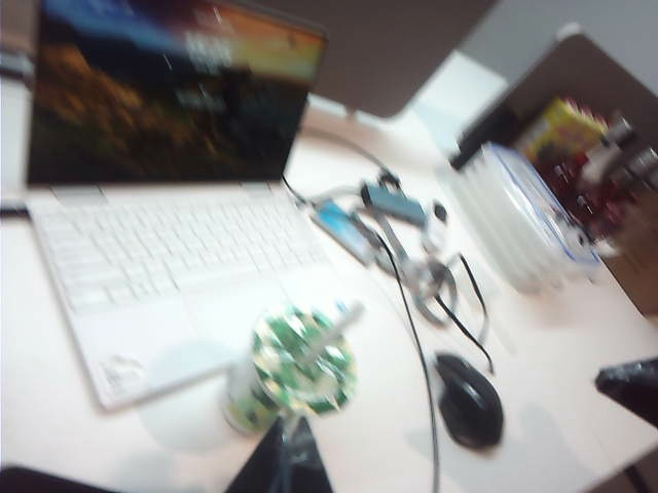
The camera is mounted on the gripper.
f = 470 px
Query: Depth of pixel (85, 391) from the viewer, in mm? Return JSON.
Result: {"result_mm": 338}
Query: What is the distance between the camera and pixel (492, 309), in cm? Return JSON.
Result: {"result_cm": 74.6}
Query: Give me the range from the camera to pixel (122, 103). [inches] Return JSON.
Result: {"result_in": 16.5}
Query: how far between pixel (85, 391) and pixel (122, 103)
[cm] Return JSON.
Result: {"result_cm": 24.7}
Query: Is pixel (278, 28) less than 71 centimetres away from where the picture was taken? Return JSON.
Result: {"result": true}
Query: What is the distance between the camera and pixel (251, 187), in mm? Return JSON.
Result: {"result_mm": 574}
